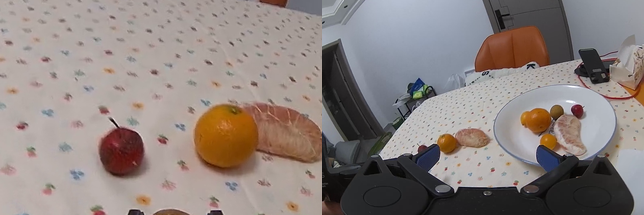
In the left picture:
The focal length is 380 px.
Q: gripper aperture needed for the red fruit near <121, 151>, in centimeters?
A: approx. 2.5 centimeters
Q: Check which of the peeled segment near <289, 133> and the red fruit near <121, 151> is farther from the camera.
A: the peeled segment
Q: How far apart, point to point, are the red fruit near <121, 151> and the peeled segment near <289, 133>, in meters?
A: approx. 0.118 meters
